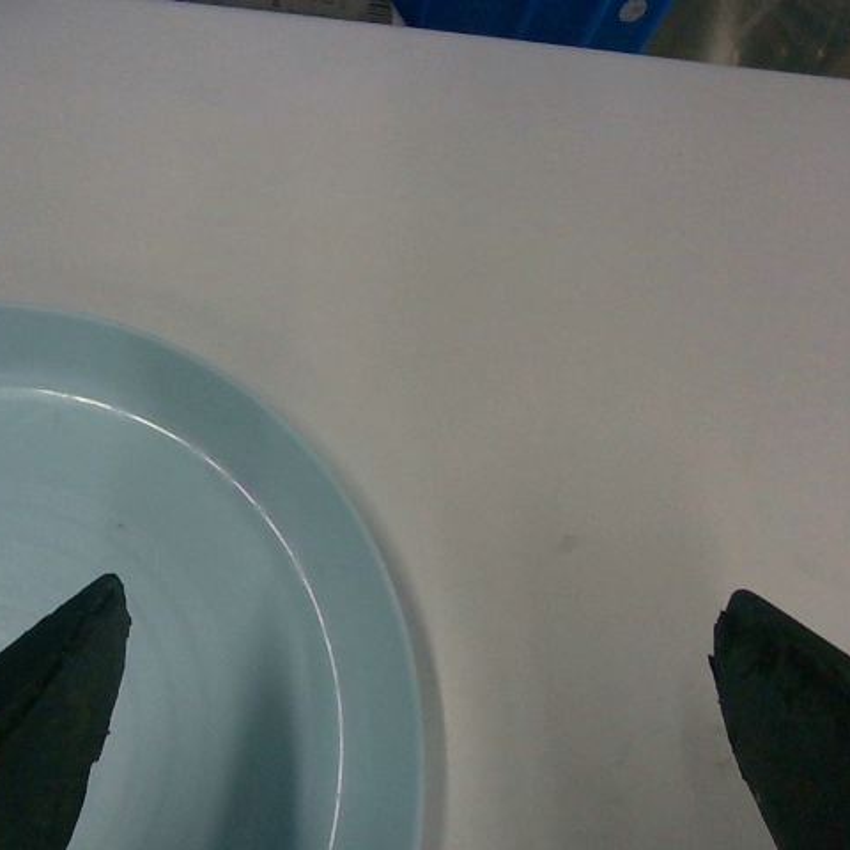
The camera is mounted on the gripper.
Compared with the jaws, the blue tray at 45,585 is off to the left.
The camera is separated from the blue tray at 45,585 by 14.8 cm.
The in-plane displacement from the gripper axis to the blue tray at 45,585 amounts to 7.4 cm left and 3.0 cm down.
